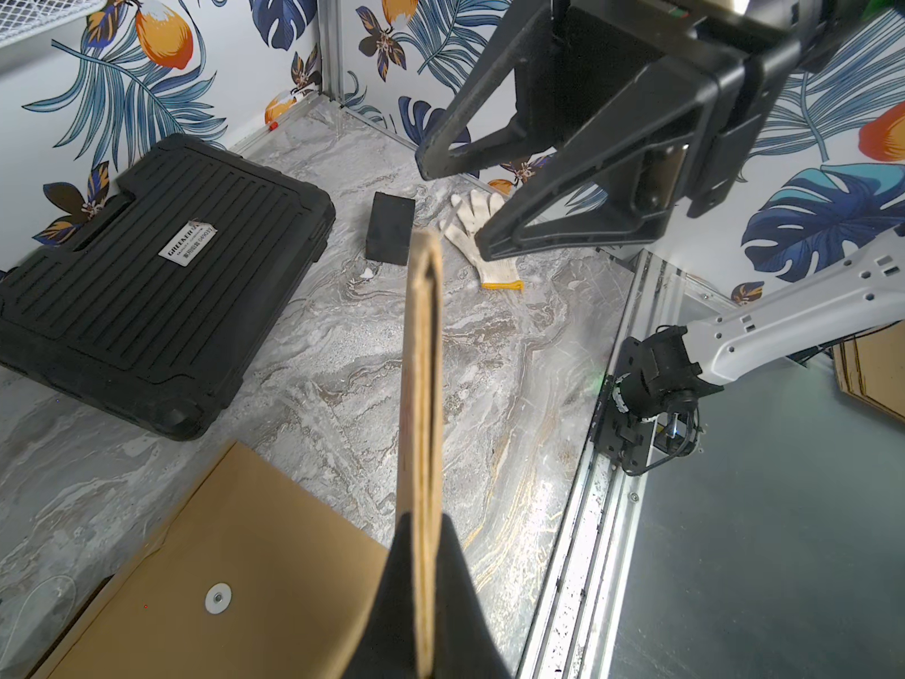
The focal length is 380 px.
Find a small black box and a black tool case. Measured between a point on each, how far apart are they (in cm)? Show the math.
Small black box: pixel (393, 210), depth: about 63.6 cm
Black tool case: pixel (141, 333), depth: about 42.2 cm
Offset across the image: about 32.0 cm
Depth offset = 63.6 - 42.2 = 21.4 cm
Distance = sqrt(offset across the image^2 + depth offset^2) = sqrt(32.0^2 + 21.4^2) = 38.5 cm
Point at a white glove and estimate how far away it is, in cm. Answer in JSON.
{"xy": [499, 274], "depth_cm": 64.5}
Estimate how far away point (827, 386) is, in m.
0.65
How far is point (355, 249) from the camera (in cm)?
62.5
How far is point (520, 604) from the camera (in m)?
0.43
